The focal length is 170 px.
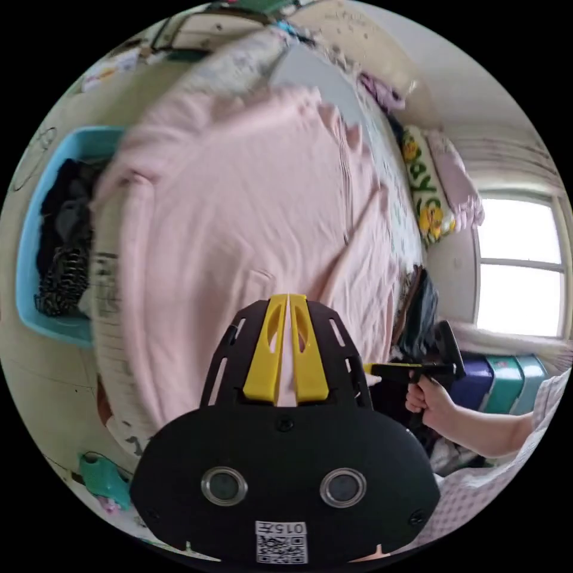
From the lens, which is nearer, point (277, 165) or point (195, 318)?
point (195, 318)

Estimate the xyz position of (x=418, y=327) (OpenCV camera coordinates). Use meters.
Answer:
(0.623, 0.172, 0.659)

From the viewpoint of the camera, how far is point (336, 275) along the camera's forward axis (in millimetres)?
294

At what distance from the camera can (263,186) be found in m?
0.203

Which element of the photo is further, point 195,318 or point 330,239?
point 330,239

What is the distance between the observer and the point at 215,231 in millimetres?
171

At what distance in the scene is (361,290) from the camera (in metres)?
0.377

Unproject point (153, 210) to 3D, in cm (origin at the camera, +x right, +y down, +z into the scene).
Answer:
(-14.3, -8.6, 12.8)

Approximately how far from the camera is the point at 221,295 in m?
0.178

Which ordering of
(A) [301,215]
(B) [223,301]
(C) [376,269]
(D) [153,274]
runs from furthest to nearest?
(C) [376,269]
(A) [301,215]
(B) [223,301]
(D) [153,274]

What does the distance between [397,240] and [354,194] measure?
428 mm

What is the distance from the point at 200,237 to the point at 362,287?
0.352m

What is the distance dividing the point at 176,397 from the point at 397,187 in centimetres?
114.8

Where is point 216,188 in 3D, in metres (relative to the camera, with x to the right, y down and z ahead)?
(-0.087, -0.123, 0.166)

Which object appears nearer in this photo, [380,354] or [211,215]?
[211,215]

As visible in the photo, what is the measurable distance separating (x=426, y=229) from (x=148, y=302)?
167.1cm

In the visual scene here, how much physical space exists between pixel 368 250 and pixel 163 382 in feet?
1.542

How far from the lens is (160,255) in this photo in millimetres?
138

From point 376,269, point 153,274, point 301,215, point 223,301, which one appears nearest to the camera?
point 153,274

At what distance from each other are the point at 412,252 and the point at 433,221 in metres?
0.451

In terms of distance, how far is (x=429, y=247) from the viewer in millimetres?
1392

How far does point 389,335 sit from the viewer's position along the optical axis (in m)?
0.544

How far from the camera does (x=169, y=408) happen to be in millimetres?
135
